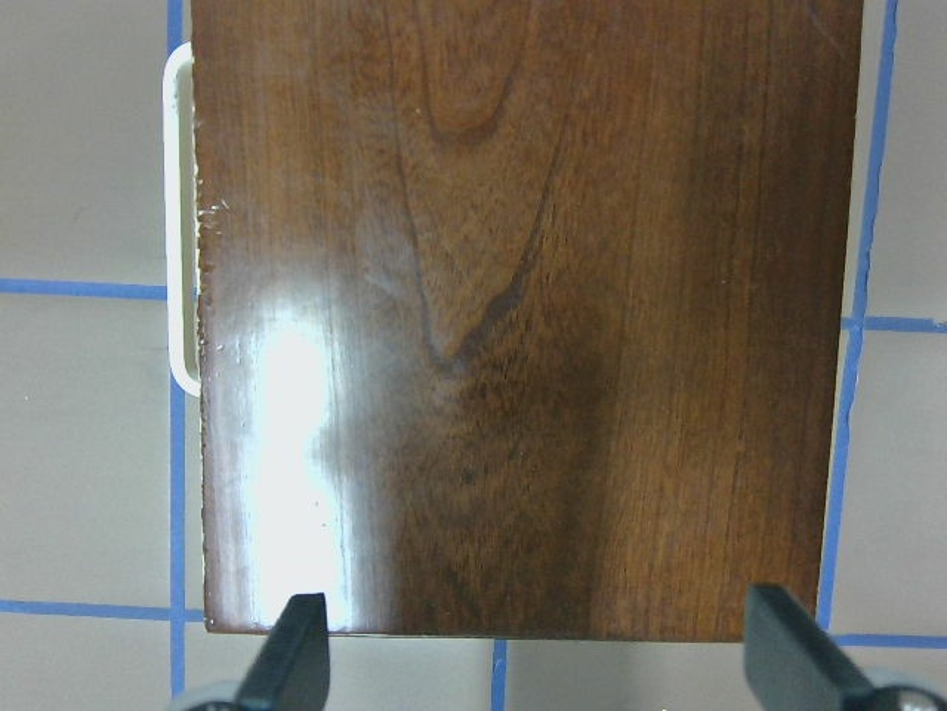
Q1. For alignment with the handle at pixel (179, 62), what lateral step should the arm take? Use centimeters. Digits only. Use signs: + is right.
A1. -15.3

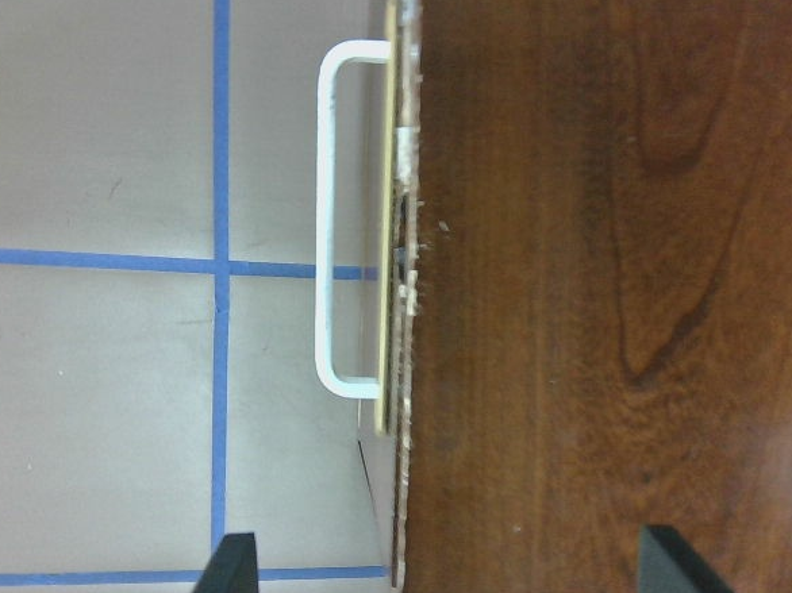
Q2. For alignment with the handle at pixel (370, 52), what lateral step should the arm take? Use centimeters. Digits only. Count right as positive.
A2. -2.4

